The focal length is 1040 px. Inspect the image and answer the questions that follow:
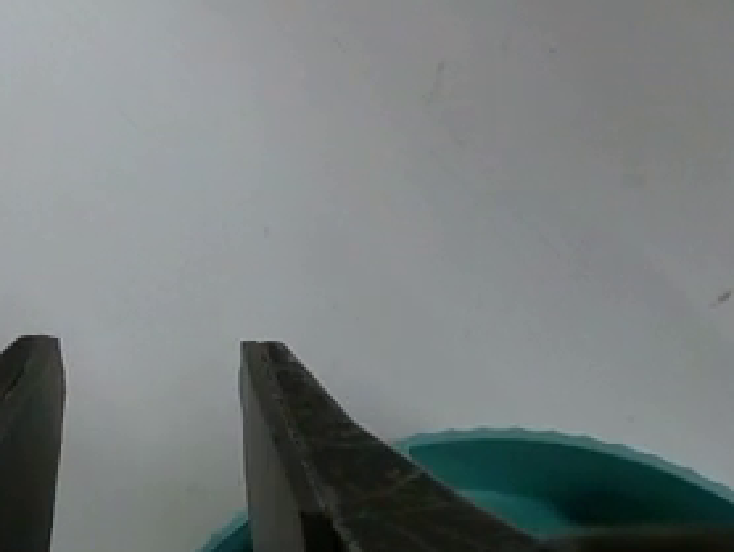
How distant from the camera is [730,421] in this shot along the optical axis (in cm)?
28.6

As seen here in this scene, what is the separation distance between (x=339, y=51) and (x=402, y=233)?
0.206 ft

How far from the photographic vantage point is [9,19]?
32.7 centimetres

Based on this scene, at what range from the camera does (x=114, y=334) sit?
293 millimetres

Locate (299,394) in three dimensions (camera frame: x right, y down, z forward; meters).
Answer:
(-0.008, 0.013, 0.118)

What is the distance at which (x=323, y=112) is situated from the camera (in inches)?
12.38

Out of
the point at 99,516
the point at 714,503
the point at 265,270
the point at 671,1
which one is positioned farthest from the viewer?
the point at 671,1

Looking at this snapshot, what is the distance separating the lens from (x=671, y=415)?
0.938 feet

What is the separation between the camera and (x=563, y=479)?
7.65 inches

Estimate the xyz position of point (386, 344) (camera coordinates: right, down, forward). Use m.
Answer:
(0.005, 0.019, 0.292)

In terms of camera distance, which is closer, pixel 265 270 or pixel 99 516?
pixel 99 516

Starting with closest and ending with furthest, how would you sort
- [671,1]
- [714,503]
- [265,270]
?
[714,503]
[265,270]
[671,1]

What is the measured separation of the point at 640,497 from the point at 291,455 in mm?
108

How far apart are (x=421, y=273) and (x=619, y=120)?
73 millimetres

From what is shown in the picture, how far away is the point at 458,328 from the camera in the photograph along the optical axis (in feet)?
0.96

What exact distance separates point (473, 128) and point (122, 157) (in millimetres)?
106

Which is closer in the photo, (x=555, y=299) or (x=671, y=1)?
(x=555, y=299)

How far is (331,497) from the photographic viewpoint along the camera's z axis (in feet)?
0.29

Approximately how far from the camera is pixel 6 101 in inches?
12.50

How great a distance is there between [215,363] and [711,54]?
0.17 meters

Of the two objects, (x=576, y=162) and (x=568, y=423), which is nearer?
(x=568, y=423)

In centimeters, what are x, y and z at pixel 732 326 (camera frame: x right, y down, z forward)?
(9.5, 1.3, 29.4)

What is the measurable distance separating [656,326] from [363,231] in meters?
0.08
